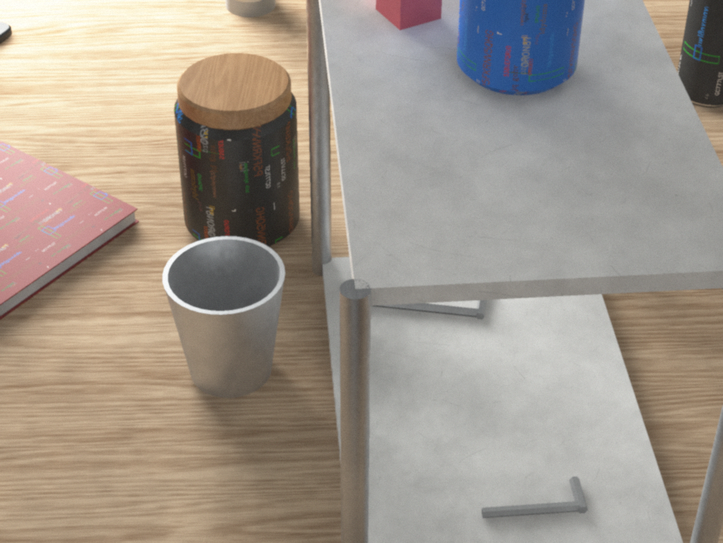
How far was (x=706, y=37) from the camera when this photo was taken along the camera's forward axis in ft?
3.611

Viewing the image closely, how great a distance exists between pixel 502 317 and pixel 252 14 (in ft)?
1.489

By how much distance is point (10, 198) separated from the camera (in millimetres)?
1022

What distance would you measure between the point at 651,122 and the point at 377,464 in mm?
259

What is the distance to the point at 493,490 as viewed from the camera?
81.2cm

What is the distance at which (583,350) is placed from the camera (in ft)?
2.964

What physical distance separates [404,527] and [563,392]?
5.82 inches

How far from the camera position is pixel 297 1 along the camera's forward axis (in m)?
1.274

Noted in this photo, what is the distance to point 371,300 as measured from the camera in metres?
0.616

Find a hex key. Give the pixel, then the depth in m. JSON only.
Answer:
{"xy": [443, 309], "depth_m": 0.927}

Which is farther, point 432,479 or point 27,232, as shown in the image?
point 27,232

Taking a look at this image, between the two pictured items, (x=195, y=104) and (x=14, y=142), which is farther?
(x=14, y=142)

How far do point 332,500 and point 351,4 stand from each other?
286 mm

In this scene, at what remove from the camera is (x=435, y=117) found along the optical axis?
716 mm

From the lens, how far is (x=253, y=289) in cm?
89.3

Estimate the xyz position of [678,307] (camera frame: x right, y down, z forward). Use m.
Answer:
(0.214, 0.025, 0.951)

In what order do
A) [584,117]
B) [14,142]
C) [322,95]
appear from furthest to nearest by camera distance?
[14,142] → [322,95] → [584,117]

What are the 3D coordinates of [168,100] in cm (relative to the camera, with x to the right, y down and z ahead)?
(-15.7, -13.9, 114.6)
